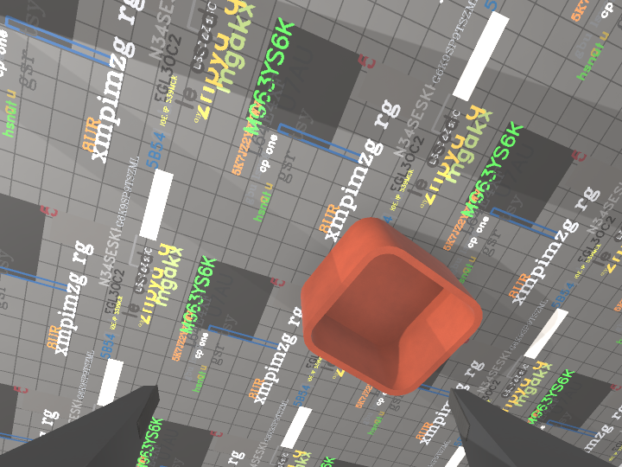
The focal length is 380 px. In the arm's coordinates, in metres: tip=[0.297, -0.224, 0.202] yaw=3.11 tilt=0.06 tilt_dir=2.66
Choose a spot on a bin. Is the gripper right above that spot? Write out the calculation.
Bin: at (385, 309)
Where the gripper would land: (292, 189)
Error right in the image ≈ 0.105 m
Error up in the image ≈ -0.140 m
Image right, in the arm's axes = (cos(yaw), sin(yaw)) = (cos(3.11), sin(3.11)) = (-1.000, 0.032)
Image up, in the arm's axes = (-sin(yaw), cos(yaw)) = (-0.032, -1.000)
Move = error right × image right + error up × image up = 0.105 × (-1.000, 0.032) + (-0.140) × (-0.032, -1.000) = (-0.101, 0.143) m
Target = tip + move = (0.297, -0.224) + (-0.101, 0.143) = (0.196, -0.081) m
Length of the move = √((-0.101)² + 0.143²) = 0.175 m
Lined up (within 0.02 m)? 0.175 ≥ 0.02, so no
